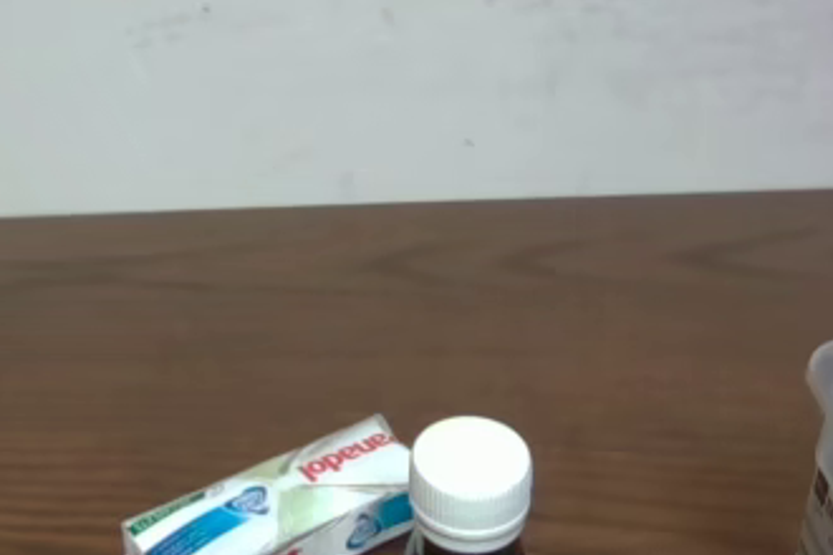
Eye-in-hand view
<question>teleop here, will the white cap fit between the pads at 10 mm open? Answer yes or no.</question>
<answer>no</answer>
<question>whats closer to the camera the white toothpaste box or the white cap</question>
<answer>white cap</answer>
